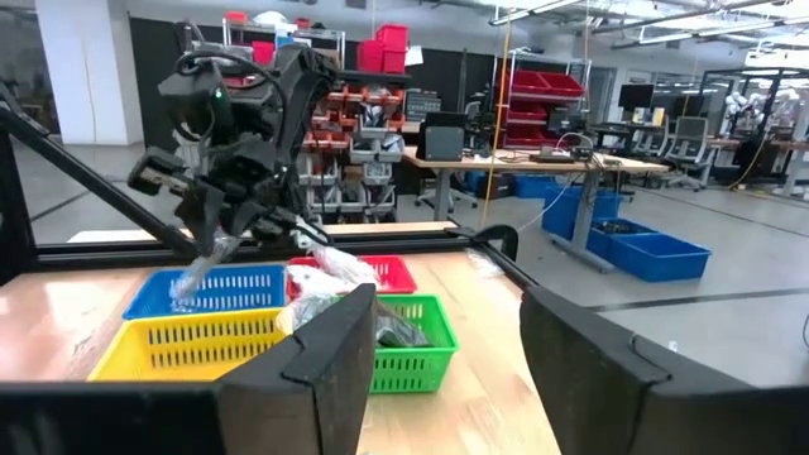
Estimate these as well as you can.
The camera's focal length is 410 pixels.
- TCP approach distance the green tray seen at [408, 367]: 8 in.
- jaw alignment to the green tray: 0 in to the left; 8 in down.
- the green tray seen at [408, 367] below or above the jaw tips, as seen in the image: Below.
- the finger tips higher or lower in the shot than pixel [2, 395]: Higher.
